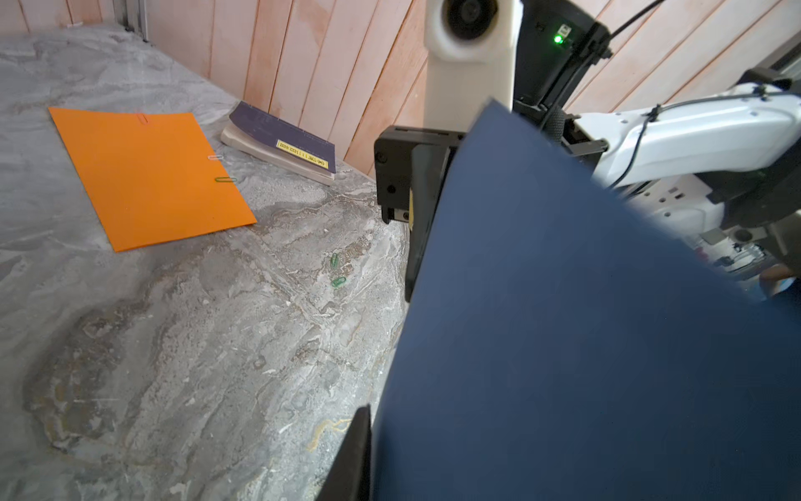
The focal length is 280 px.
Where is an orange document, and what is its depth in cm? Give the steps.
Pixel: (148, 173)
Edges: (89, 195), (206, 139)
Span in the image = √((206 - 89)² + (195 - 139)²) = 130 px
Real span ≈ 16.0 cm
Distance = focal length · real span / span in the image = 280 · 16.0 / 130 = 34.5 cm
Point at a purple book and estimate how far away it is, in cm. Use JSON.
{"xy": [265, 127], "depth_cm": 49.1}
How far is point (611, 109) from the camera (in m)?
0.535
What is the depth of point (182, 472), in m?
0.221
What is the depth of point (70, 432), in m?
0.204
